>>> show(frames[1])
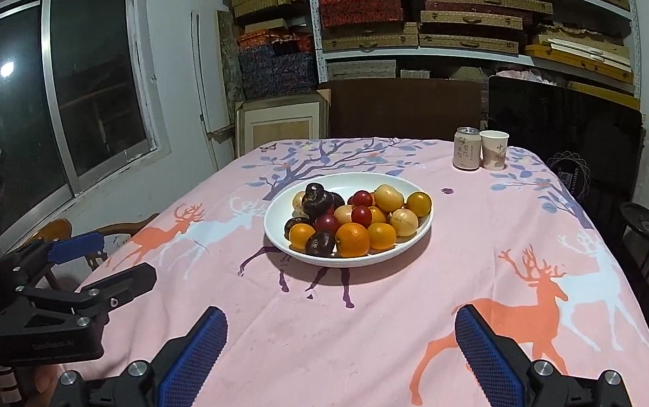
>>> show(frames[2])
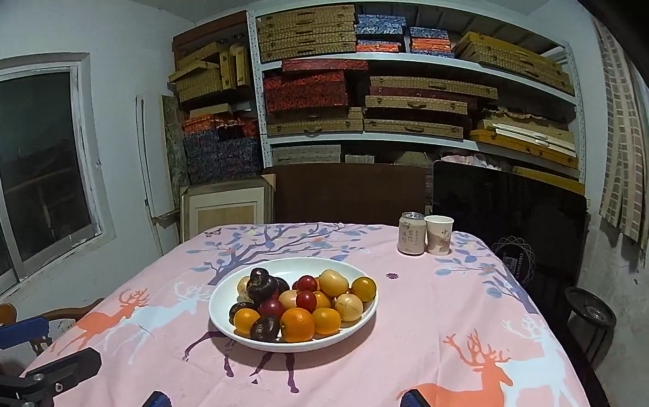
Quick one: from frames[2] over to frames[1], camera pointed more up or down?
Down

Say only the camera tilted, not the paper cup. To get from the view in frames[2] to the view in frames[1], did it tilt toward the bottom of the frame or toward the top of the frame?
Toward the bottom of the frame

